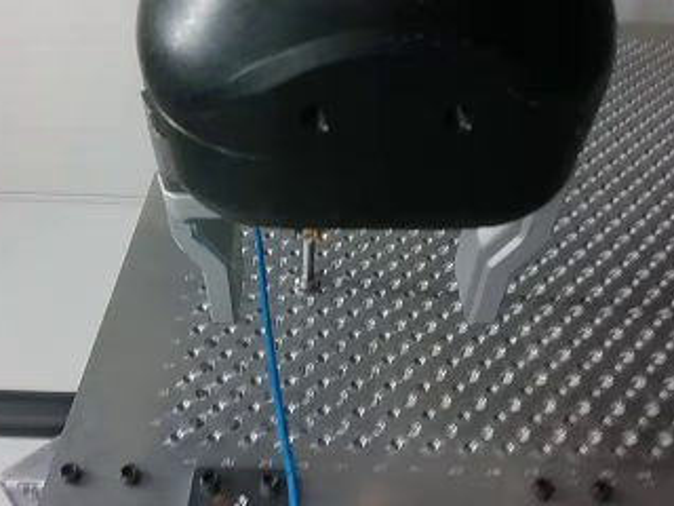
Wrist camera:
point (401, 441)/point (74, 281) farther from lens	point (74, 281)
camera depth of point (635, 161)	59.9 centimetres
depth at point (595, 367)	40.4 centimetres
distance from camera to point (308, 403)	36.9 centimetres
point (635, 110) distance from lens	67.5 centimetres
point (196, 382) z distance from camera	37.5 centimetres
